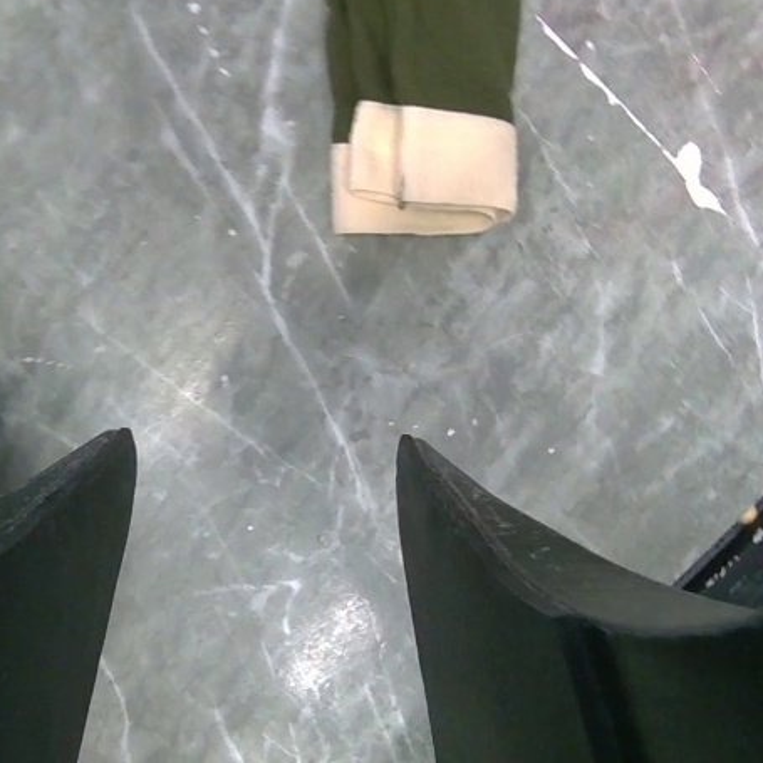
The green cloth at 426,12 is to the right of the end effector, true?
yes
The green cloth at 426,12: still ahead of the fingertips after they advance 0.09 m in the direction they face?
yes
